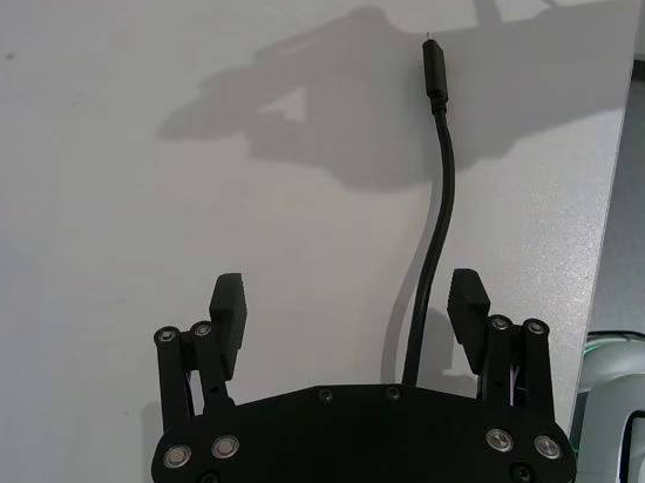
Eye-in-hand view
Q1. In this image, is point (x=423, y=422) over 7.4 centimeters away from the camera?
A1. yes

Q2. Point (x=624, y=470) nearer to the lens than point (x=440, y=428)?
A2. no

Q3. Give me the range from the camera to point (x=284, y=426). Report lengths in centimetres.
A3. 11.2 centimeters

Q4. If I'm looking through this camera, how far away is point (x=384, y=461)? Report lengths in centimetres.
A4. 10.4 centimeters

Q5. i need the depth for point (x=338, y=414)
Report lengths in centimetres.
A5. 11.5 centimeters

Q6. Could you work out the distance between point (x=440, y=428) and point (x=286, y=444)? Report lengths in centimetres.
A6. 3.7 centimeters

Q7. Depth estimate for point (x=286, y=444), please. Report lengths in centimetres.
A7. 10.8 centimeters

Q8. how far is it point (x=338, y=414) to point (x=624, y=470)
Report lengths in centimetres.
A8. 35.7 centimeters

